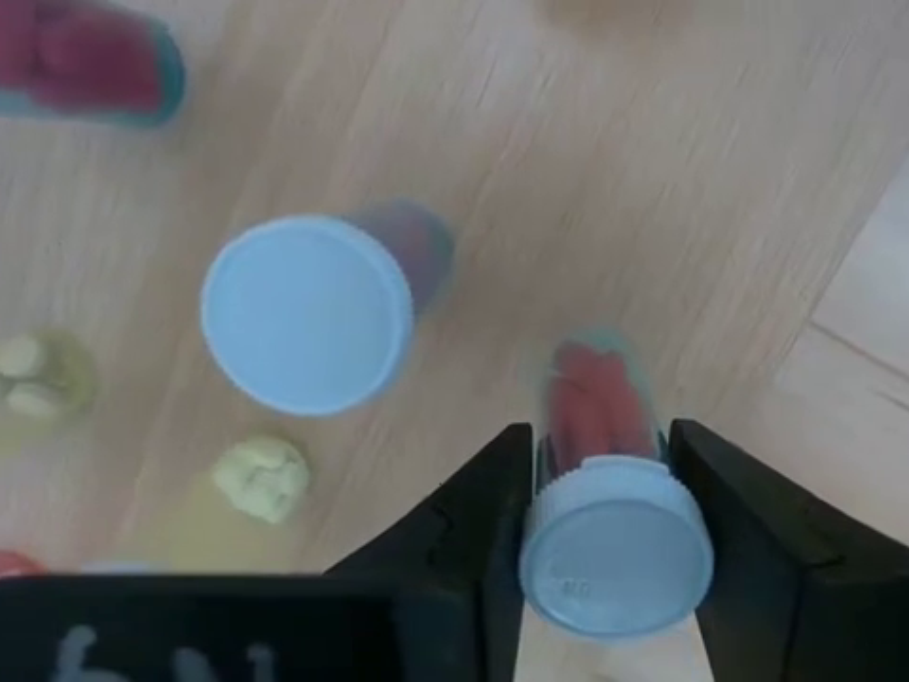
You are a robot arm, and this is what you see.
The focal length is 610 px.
<question>Find the real distance, not the image one, between the small bottle near (29, 57) and the white cap near (618, 548). No need to be exact.</question>
<answer>roughly 4 in</answer>
<question>How much jaw opening does the white cap near (618, 548) require? No need to be exact.</question>
<answer>roughly 1 in</answer>
